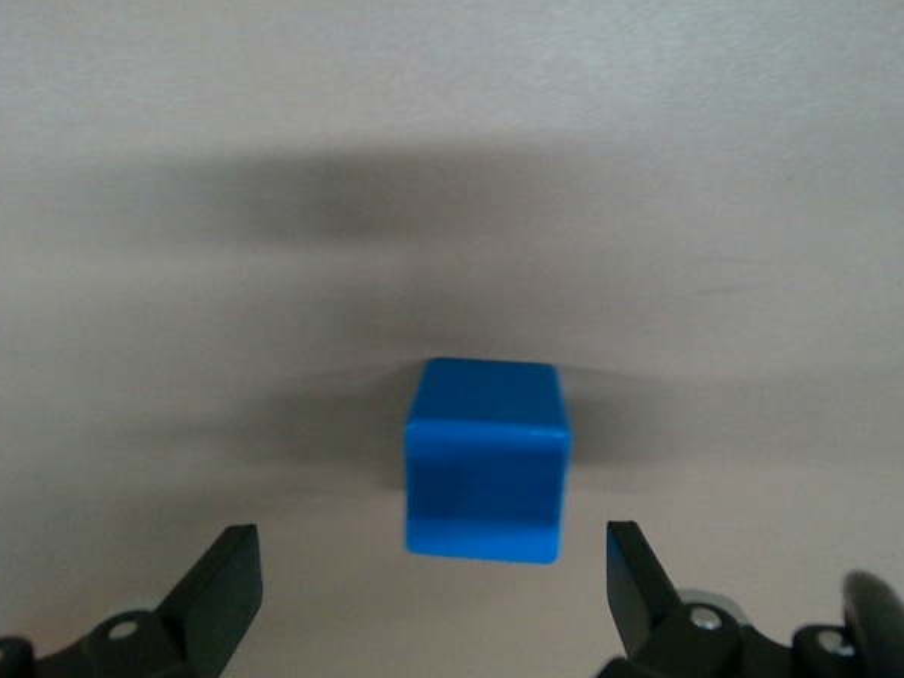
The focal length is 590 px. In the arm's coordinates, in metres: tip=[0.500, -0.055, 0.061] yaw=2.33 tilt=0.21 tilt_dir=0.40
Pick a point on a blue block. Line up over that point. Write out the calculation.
Blue block: at (489, 439)
Going straight down, the gripper lands at: (439, 493)
Error right in the picture ~ 0.015 m
Error up in the picture ~ 0.019 m
Picture right, in the arm's axes = (cos(yaw), sin(yaw)) = (cos(2.33), sin(2.33)) = (-0.688, 0.725)
Picture up, in the arm's axes = (-sin(yaw), cos(yaw)) = (-0.725, -0.688)
Move = error right * picture right + error up * picture up = 0.015 * (-0.688, 0.725) + 0.019 * (-0.725, -0.688) = (-0.024, -0.002) m
Goal = tip + move = (0.500, -0.055) + (-0.024, -0.002) = (0.476, -0.057) m
Distance to move = sqrt((-0.024)**2 + (-0.002)**2) = 0.024 m
Lined up already (within 0.02 m)? 0.024 >= 0.02, so no
